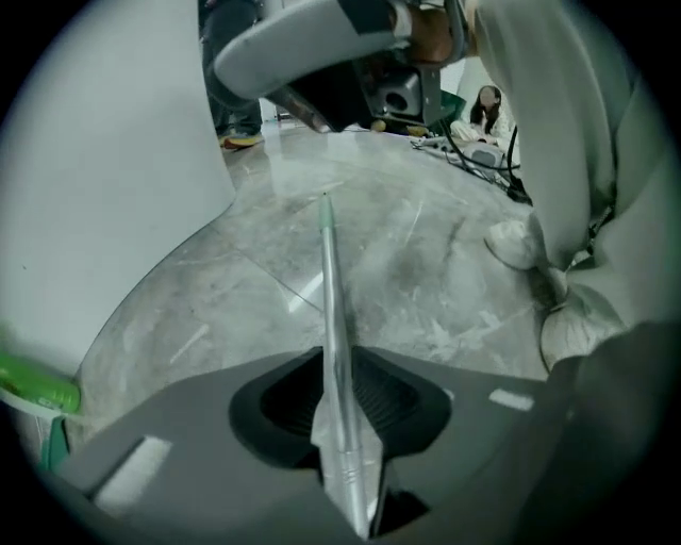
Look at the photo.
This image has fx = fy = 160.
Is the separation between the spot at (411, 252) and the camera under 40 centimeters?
Yes
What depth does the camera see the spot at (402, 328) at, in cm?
About 13.8 centimeters.
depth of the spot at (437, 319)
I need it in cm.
The camera is 13.9 centimeters from the spot at (437, 319).
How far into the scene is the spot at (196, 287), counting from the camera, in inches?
It's roughly 6.4 inches from the lens.
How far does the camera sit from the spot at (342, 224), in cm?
22.3 centimeters, roughly.
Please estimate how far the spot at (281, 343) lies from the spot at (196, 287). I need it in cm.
14.1 centimeters
